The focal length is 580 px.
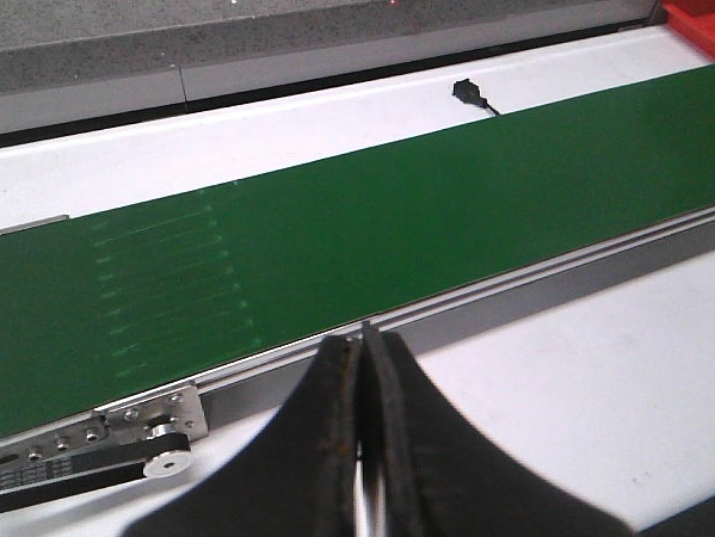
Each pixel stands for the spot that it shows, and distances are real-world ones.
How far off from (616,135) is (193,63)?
1.255ft

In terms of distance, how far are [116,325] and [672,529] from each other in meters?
0.353

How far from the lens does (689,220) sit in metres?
0.432

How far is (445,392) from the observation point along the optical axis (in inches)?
16.16

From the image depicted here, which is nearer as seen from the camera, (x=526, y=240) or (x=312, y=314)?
(x=312, y=314)

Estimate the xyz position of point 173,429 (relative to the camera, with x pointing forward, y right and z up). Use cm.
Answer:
(34.8, -10.7, -9.3)

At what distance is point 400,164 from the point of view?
17.70 inches

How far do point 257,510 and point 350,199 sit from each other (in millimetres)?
369

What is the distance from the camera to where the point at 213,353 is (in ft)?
1.129

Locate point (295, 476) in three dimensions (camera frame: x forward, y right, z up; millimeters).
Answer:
(70, -7, -24)

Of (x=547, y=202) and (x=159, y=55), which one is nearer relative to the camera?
(x=547, y=202)

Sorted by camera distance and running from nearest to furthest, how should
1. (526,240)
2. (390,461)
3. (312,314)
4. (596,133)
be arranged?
(390,461) → (312,314) → (526,240) → (596,133)

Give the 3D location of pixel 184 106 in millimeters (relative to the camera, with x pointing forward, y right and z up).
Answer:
(587, -175, 164)

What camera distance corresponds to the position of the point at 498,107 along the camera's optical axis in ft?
2.019

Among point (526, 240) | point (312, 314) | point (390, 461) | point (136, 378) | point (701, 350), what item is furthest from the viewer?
point (701, 350)

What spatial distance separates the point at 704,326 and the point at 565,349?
0.375ft

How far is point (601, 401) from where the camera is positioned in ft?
1.338

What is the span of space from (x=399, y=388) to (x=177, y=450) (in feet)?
0.898

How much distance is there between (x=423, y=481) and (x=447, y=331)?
37.3 centimetres

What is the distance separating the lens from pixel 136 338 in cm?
34.8

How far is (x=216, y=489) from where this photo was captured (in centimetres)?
6.7

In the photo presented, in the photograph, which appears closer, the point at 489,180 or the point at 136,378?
the point at 136,378

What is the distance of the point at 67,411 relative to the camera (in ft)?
1.044
